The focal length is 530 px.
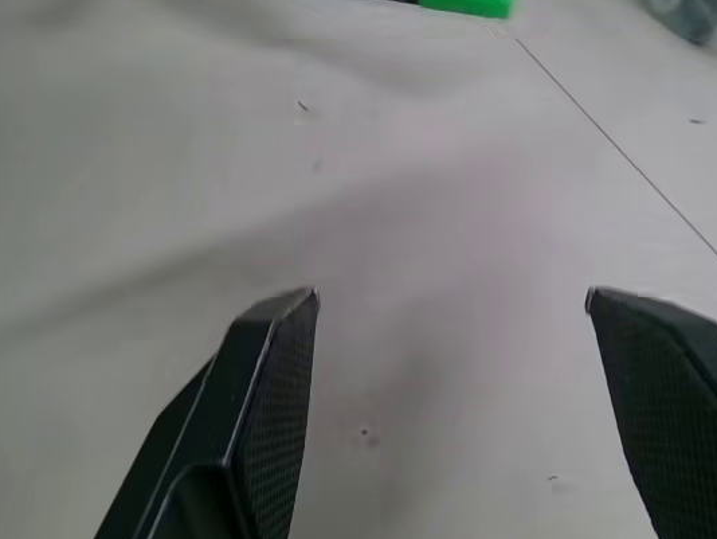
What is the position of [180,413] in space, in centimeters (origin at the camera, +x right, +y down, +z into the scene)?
(-2.1, 1.7, 6.4)

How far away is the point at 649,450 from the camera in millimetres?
75

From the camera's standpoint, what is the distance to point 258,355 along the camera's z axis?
0.070 m

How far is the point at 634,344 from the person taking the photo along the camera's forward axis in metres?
0.081

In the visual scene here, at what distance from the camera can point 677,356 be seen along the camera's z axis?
0.222 feet

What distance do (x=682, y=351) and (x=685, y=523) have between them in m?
0.022

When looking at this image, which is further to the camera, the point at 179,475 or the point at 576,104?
the point at 576,104

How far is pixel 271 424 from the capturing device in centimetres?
7.0

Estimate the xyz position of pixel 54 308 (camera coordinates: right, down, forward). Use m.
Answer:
(-0.096, 0.012, 0.169)

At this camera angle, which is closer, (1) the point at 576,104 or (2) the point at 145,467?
(2) the point at 145,467

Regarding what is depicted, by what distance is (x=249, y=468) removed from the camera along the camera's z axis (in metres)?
0.062

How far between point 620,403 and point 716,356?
0.024 metres

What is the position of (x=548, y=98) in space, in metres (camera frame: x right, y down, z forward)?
(0.113, -0.101, 0.310)

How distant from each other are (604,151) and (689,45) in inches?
7.88

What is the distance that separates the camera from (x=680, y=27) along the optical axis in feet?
1.295

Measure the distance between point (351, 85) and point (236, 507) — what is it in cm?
23.9

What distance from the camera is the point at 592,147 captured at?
298 mm

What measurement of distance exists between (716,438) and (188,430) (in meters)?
0.062

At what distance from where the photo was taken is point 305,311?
90 millimetres
